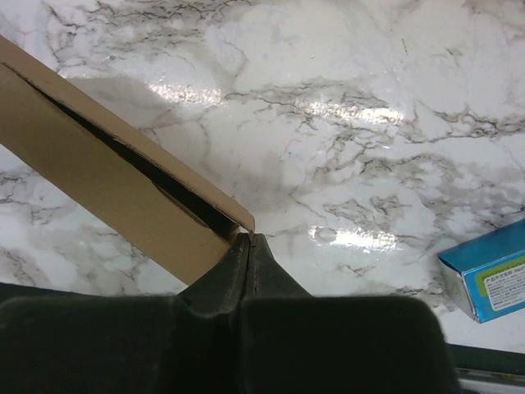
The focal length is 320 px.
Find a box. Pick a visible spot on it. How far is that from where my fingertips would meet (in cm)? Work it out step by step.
Where the fingertips would meet: pixel (251, 241), depth: about 14.9 cm
Box: pixel (484, 270), depth: about 25.0 cm
Forward = object depth - fingertip depth = 25.0 - 14.9 = 10.1 cm
Right of the fingertips: about 17.8 cm
Down from the fingertips: about 3.7 cm
Distance = sqrt(forward^2 + right^2 + down^2) = sqrt(10.1^2 + 17.8^2 + 3.7^2) = 20.8 cm
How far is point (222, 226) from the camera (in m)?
0.159
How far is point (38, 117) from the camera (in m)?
0.147
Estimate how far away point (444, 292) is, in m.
0.296
